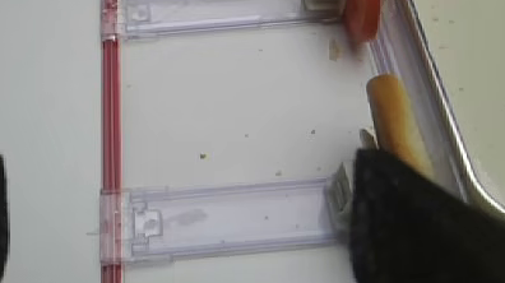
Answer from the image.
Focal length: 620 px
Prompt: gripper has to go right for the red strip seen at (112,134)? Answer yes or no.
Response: No.

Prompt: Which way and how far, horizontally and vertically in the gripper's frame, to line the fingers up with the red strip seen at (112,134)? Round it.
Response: Left: 3cm, down: 11cm.

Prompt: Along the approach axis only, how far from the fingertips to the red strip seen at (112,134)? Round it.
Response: 22cm.

